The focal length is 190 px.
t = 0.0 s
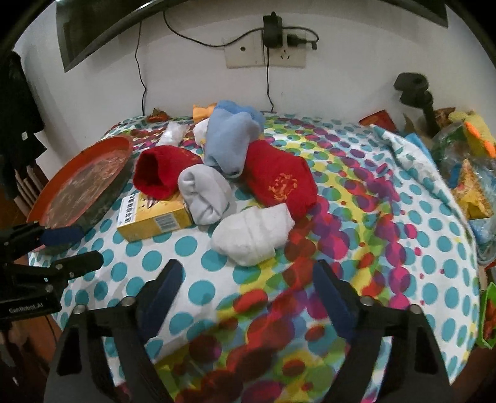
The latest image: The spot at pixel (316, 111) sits 36.6 centimeters from the camera.
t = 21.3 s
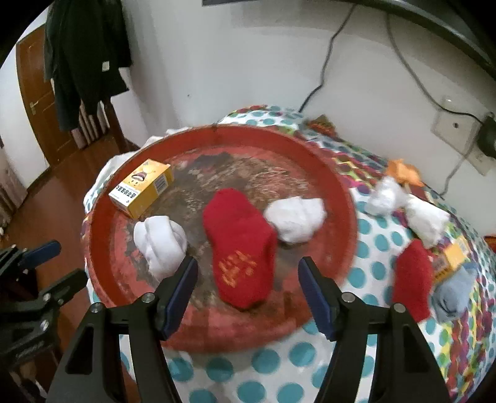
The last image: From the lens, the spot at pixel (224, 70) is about 43.8 centimeters away.
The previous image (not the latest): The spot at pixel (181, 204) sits 18.6 centimeters from the camera.
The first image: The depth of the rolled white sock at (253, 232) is 15.0 centimeters.
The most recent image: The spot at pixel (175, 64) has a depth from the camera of 52.4 centimeters.
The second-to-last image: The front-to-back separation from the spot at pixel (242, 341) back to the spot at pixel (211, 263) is 4.9 centimeters.
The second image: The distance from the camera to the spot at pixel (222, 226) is 16.4 centimeters.
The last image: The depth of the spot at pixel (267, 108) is 39.0 centimeters.
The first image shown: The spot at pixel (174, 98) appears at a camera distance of 41.7 centimeters.
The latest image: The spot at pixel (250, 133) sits 30.7 centimeters from the camera.
